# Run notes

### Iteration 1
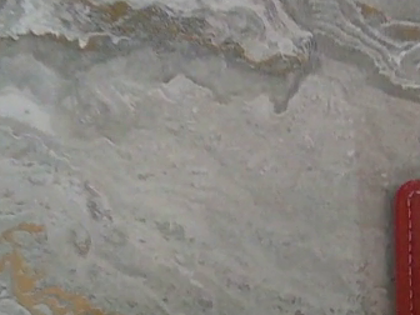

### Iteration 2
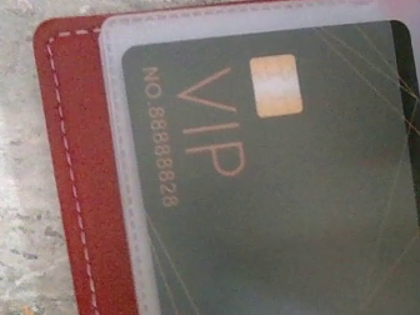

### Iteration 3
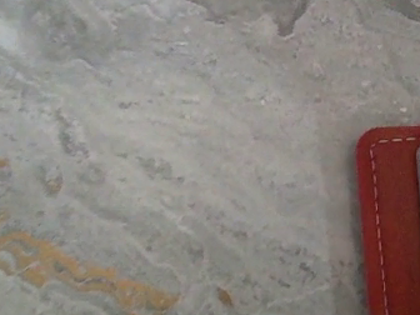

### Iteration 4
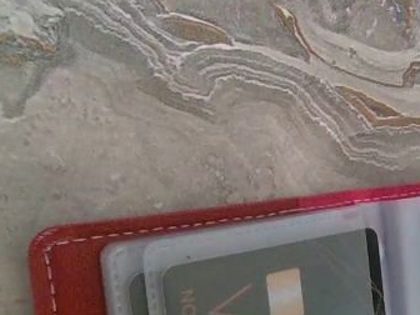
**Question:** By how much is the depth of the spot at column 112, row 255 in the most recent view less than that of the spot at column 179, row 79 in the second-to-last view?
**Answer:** 2.1 cm.

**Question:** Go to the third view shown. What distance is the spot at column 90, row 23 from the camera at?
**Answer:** Approx. 12.1 cm.

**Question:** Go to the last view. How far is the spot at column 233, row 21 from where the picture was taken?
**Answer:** Approx. 11.9 cm.

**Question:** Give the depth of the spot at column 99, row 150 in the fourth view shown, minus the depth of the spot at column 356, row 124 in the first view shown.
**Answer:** -2.5 cm.

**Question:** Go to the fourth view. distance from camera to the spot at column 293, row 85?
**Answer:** Approx. 12.3 cm.

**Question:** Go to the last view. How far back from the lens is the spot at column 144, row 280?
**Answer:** Approx. 9.7 cm.

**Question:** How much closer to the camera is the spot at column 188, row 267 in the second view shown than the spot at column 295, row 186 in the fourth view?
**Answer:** 3.3 cm.

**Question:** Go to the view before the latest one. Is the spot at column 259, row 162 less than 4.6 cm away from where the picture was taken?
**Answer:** Nope.

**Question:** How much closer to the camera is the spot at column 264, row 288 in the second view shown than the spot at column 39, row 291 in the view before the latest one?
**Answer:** 2.8 cm.

